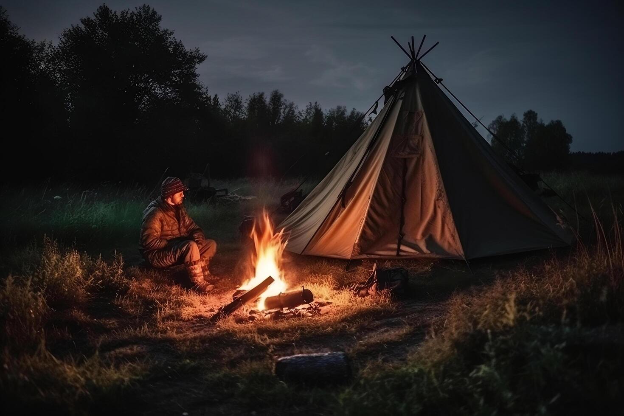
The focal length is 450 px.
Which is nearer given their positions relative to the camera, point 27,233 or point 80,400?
point 80,400

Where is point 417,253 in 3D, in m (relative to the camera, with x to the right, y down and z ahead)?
(1.37, 0.59, 5.92)

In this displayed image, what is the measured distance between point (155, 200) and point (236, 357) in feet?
8.97

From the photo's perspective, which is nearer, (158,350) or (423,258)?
(158,350)

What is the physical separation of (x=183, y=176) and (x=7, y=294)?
15238 mm

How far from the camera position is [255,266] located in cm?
561

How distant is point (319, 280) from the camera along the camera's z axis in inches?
218

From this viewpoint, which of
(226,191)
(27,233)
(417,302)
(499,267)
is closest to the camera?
(417,302)

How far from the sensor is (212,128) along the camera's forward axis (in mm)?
20547

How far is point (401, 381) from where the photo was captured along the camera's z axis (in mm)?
2797

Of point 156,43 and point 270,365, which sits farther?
point 156,43

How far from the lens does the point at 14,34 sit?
44.7 ft

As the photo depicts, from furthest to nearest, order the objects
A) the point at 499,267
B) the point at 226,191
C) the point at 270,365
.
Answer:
the point at 226,191 → the point at 499,267 → the point at 270,365

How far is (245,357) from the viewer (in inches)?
140

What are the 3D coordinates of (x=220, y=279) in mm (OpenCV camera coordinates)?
(-1186, 928, 5855)

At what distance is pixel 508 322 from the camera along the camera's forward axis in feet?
9.50

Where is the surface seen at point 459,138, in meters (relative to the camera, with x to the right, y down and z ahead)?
(2.09, -0.99, 6.42)

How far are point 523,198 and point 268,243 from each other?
3509mm

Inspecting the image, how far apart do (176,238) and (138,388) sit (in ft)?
9.30

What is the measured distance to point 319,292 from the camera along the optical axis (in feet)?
16.7

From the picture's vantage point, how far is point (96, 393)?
2.74 m

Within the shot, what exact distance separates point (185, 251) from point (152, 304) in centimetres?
73

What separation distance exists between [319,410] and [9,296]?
2.97 meters
